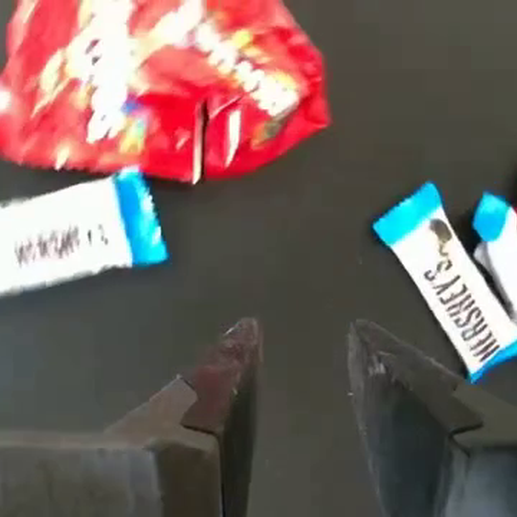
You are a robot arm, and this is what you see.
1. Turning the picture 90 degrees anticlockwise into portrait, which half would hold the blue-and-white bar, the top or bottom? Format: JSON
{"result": "bottom"}
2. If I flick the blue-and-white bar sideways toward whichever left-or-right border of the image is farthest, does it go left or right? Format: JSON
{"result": "right"}
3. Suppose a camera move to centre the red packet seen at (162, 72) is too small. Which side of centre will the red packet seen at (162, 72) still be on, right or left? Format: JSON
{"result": "left"}
